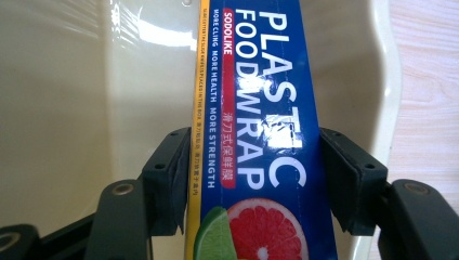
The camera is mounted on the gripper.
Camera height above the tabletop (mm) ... 230
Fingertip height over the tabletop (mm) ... 126
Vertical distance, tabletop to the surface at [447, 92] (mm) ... 0
